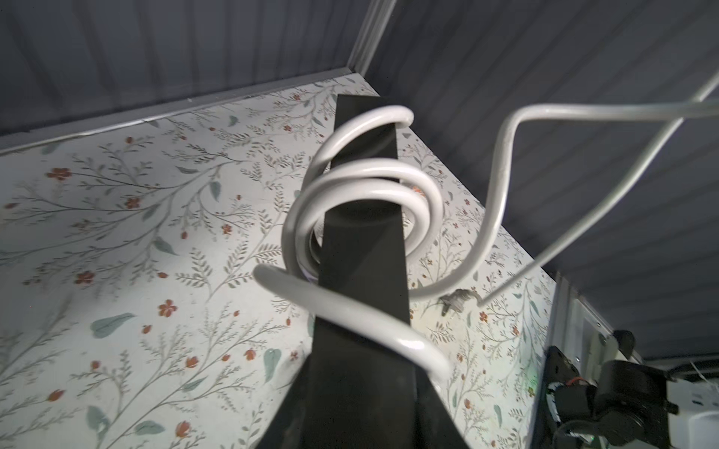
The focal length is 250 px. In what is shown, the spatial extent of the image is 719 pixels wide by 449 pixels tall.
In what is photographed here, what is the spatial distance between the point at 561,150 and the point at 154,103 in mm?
744

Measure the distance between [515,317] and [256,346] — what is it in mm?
471

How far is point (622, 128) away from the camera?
44.6 cm

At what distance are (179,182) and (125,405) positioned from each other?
9.27 inches

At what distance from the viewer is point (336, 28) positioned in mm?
562

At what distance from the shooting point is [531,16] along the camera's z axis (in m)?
0.453

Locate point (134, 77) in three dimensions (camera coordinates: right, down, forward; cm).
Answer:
(-31.4, -19.2, 35.1)

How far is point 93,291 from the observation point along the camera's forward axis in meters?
0.253

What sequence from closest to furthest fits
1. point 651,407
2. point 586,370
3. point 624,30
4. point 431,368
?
point 431,368, point 651,407, point 624,30, point 586,370

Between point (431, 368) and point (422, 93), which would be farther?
point (422, 93)

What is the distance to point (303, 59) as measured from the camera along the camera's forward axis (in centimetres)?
55.6

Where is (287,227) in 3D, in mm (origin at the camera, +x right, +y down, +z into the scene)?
(-27, 1, 95)

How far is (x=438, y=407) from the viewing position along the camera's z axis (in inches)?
2.61

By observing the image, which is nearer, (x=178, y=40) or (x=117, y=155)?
(x=117, y=155)

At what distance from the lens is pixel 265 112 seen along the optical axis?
0.461 metres

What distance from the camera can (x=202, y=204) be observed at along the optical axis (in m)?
0.338

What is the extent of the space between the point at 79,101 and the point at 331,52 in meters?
0.474

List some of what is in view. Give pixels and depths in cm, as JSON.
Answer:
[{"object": "black power strip", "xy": [361, 249], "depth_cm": 8.7}]
